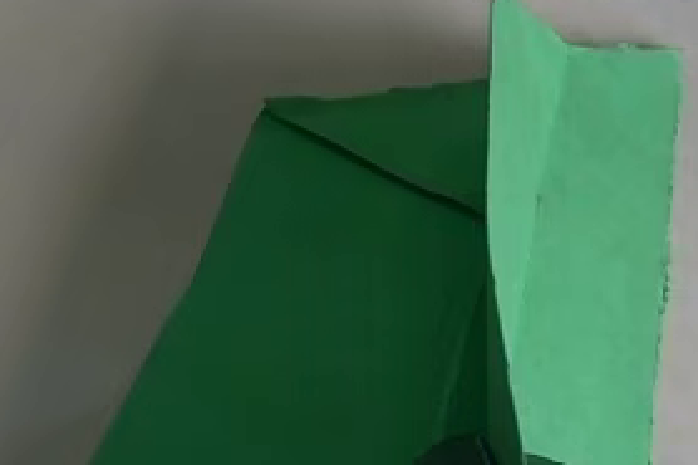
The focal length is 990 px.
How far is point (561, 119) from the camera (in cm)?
17.4
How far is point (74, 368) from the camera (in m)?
0.111
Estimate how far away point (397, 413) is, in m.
0.124
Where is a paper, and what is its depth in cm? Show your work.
Pixel: (435, 265)
Edges: (207, 246), (648, 460)
Size in the image = √((648 − 207)² + (460 − 246)²) = 490 px
Actual size ≈ 7.1 cm
Depth = focal length × actual size / size in the image = 990 × 7.1 / 490 = 14.3 cm
